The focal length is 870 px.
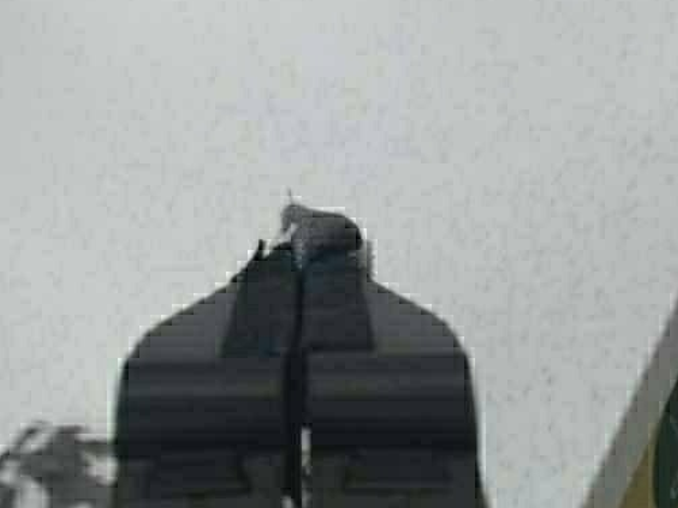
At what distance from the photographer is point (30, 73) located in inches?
25.73

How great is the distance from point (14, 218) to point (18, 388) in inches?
5.55

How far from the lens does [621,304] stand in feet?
1.035

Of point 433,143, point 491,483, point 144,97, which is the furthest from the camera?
point 144,97

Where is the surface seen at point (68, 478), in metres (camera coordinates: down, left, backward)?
(0.094, 0.113, -0.368)

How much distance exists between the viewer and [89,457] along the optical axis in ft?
1.235

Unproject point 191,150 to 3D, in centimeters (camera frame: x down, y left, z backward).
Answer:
(-5.9, 8.4, -49.6)

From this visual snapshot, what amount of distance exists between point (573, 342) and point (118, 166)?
1.016ft

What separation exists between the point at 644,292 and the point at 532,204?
65mm

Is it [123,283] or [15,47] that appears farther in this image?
[15,47]

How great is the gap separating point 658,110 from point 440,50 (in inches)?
5.02

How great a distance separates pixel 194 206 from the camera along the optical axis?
46.5cm

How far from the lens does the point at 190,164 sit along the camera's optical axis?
489mm

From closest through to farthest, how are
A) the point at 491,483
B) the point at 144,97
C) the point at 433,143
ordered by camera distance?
1. the point at 491,483
2. the point at 433,143
3. the point at 144,97

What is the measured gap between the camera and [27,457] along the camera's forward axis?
15.07 inches

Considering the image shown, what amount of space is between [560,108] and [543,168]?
0.113 ft

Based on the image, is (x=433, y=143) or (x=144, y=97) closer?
(x=433, y=143)

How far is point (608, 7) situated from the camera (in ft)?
1.343

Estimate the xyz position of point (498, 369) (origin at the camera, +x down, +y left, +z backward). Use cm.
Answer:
(4.3, -5.9, -32.3)

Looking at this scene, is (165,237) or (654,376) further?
(165,237)

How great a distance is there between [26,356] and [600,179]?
298mm

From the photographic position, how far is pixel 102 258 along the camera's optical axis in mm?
474

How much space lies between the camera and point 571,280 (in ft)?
1.088
